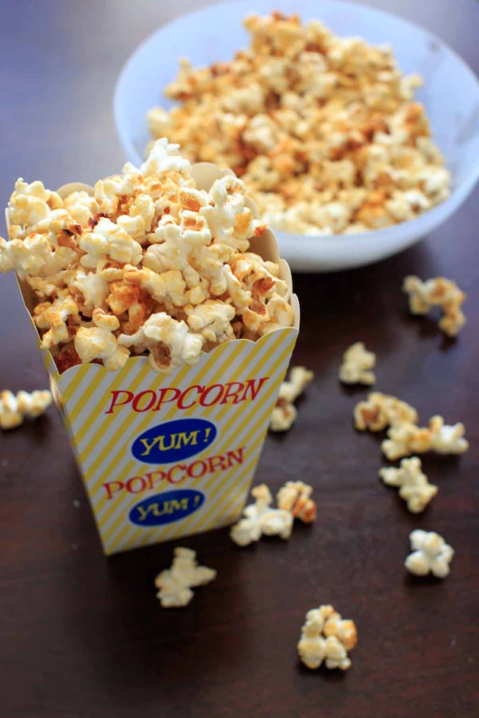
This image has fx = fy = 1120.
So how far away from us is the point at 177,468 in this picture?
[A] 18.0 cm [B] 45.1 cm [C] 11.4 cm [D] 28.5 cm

B

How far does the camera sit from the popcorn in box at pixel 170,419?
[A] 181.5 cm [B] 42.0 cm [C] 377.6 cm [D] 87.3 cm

B

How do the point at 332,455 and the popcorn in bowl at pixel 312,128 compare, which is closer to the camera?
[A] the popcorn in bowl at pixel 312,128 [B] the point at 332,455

B

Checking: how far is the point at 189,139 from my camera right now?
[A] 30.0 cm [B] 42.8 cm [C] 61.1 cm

C

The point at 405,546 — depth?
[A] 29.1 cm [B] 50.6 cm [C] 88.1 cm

B

